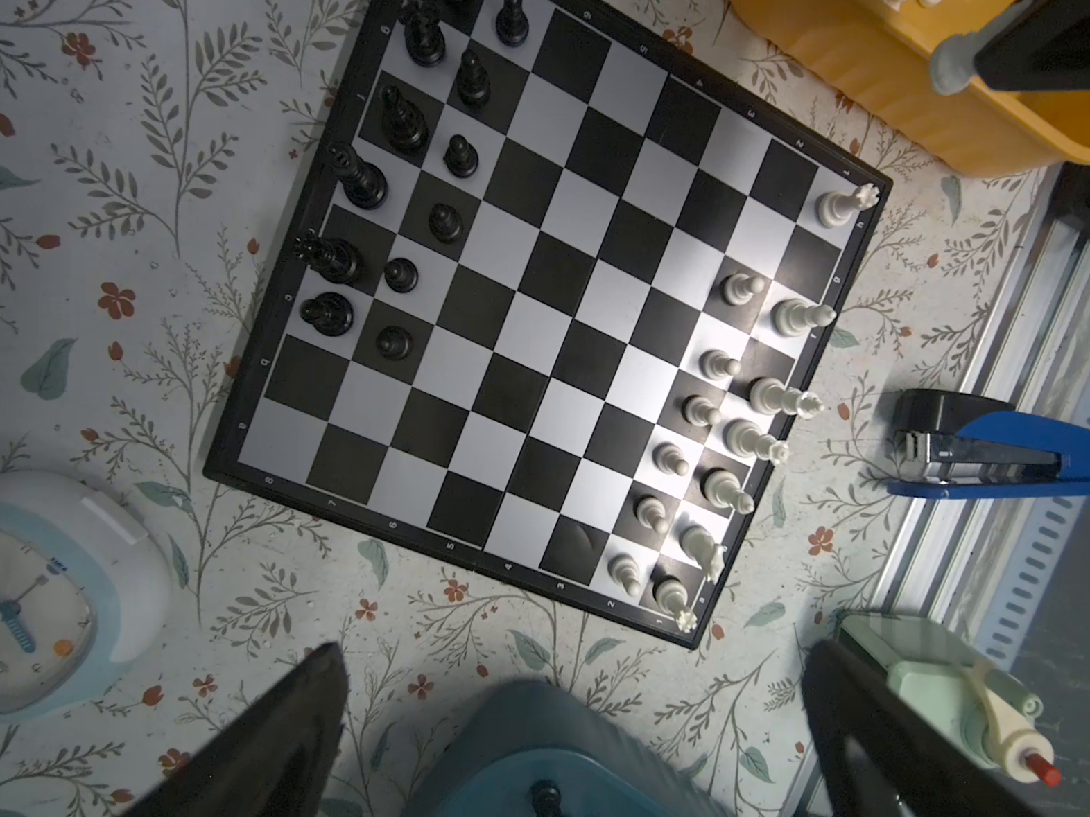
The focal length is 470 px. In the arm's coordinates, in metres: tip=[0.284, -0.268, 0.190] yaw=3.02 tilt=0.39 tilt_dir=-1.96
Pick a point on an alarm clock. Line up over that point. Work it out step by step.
Alarm clock: pixel (40, 581)
Going straight down, the gripper lands at: (536, 474)
Error right in the image ≈ -0.228 m
Error up in the image ≈ -0.036 m
Image right, in the arm's axes = (cos(yaw), sin(yaw)) = (cos(3.02), sin(3.02)) = (-0.993, 0.121)
Image up, in the arm's axes = (-sin(yaw), cos(yaw)) = (-0.121, -0.993)
Move = error right × image right + error up × image up = -0.228 × (-0.993, 0.121) + (-0.036) × (-0.121, -0.993) = (0.231, 0.008) m
Target = tip + move = (0.284, -0.268) + (0.231, 0.008) = (0.515, -0.260) m
Distance to move = √(0.231² + 0.008²) = 0.231 m
Already lined up (within 0.02 m)? 0.231 ≥ 0.02, so no
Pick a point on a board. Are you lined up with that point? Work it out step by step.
Board: pixel (645, 183)
Going straight down, the gripper lands at: (536, 474)
Error right in the image ≈ 0.060 m
Error up in the image ≈ 0.144 m
Image right, in the arm's axes = (cos(yaw), sin(yaw)) = (cos(3.02), sin(3.02)) = (-0.993, 0.121)
Image up, in the arm's axes = (-sin(yaw), cos(yaw)) = (-0.121, -0.993)
Move = error right × image right + error up × image up = 0.060 × (-0.993, 0.121) + 0.144 × (-0.121, -0.993) = (-0.077, -0.136) m
Target = tip + move = (0.284, -0.268) + (-0.077, -0.136) = (0.207, -0.404) m
Distance to move = √((-0.077)² + (-0.136)²) = 0.156 m
Lined up (within 0.02 m)? 0.156 ≥ 0.02, so no
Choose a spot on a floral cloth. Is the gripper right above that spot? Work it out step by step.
Floral cloth: pixel (114, 131)
Going straight down, the gripper lands at: (536, 474)
Error right in the image ≈ -0.199 m
Error up in the image ≈ 0.161 m
Image right, in the arm's axes = (cos(yaw), sin(yaw)) = (cos(3.02), sin(3.02)) = (-0.993, 0.121)
Image up, in the arm's axes = (-sin(yaw), cos(yaw)) = (-0.121, -0.993)
Move = error right × image right + error up × image up = -0.199 × (-0.993, 0.121) + 0.161 × (-0.121, -0.993) = (0.178, -0.184) m
Target = tip + move = (0.284, -0.268) + (0.178, -0.184) = (0.462, -0.452) m
Distance to move = √(0.178² + (-0.184)²) = 0.256 m
Lined up (within 0.02 m)? 0.256 ≥ 0.02, so no
